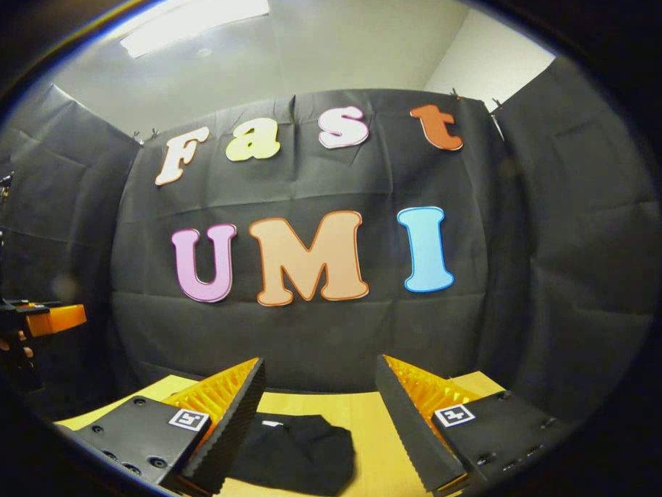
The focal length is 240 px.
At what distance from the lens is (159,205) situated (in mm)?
786

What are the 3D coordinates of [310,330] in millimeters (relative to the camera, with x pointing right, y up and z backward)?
(-59, -275, -666)

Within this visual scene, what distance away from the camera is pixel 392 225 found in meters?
0.713

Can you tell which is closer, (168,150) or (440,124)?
(440,124)

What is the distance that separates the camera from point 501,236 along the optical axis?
2.166 ft

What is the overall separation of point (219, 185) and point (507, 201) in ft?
3.420

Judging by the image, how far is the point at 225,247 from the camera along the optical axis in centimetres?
72.9

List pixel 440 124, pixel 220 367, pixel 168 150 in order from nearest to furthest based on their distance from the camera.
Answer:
pixel 220 367 → pixel 440 124 → pixel 168 150

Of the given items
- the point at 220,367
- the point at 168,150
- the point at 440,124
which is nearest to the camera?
the point at 220,367

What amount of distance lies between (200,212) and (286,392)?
30.32 inches

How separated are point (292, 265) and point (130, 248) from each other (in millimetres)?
751

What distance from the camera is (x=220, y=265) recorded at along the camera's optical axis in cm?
71.8

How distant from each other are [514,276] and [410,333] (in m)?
0.440

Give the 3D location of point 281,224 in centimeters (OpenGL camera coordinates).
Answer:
(-15.2, 8.8, -73.1)

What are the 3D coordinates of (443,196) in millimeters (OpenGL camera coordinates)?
(370, 202, -710)

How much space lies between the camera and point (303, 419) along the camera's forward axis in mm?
435

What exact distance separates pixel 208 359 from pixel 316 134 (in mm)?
996

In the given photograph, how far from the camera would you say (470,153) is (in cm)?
70.9

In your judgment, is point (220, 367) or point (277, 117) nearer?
point (220, 367)

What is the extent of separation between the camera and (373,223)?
0.716 m

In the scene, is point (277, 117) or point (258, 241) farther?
point (277, 117)

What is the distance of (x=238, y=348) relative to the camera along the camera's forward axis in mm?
663

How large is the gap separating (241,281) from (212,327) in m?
0.209
